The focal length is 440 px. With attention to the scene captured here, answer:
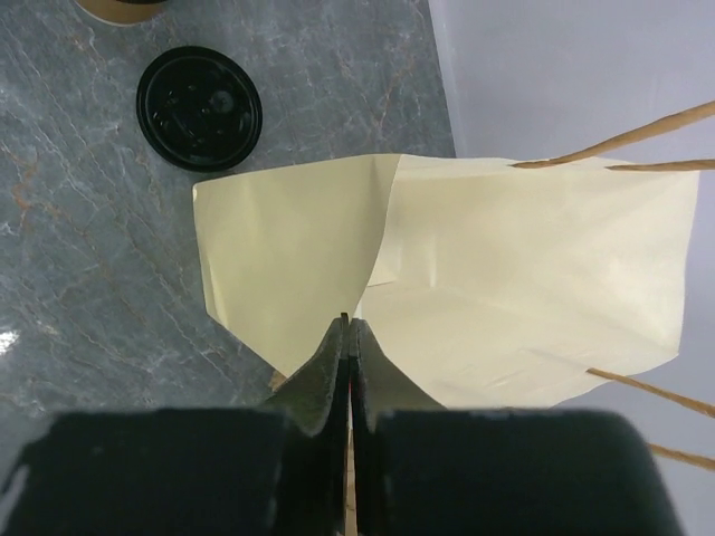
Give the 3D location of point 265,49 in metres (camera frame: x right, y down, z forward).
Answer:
(-0.077, -0.188, 0.372)

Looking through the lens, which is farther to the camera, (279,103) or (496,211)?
(279,103)

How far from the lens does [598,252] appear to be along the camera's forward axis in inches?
11.23

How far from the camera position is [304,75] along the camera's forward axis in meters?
0.394

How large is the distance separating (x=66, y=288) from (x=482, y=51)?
0.434m

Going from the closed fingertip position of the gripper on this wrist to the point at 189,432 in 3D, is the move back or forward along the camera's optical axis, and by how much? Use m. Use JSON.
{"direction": "back", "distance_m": 0.116}

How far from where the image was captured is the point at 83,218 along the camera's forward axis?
31.9 cm

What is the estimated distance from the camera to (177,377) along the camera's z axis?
0.370 metres

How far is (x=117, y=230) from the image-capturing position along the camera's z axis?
33.2 centimetres

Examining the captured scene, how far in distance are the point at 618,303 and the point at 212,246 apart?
0.920 feet

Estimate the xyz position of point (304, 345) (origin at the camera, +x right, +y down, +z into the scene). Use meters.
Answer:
(-0.025, 0.037, 0.211)

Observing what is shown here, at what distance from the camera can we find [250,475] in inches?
1.24

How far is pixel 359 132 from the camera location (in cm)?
43.1

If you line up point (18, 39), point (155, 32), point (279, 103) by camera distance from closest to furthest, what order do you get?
point (18, 39), point (155, 32), point (279, 103)

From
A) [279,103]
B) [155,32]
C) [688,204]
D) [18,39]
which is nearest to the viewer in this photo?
[688,204]

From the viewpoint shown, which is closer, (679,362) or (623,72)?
(623,72)

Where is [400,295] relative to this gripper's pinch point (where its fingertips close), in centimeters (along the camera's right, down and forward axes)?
(3.9, 0.1, 21.7)

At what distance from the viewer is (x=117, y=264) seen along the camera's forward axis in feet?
1.099

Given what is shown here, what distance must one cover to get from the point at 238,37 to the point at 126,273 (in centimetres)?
21.3

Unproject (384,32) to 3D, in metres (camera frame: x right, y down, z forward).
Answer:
(0.029, -0.235, 0.432)

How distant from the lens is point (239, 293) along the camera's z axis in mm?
280

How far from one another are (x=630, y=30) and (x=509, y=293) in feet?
0.737

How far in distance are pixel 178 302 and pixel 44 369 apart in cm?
10.4

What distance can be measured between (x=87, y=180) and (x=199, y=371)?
0.580 ft

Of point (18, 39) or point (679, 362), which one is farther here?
point (679, 362)

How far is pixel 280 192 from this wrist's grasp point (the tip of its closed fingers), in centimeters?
9.3

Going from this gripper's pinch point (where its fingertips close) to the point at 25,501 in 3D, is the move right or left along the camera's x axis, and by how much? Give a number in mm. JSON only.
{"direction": "left", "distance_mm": 21}
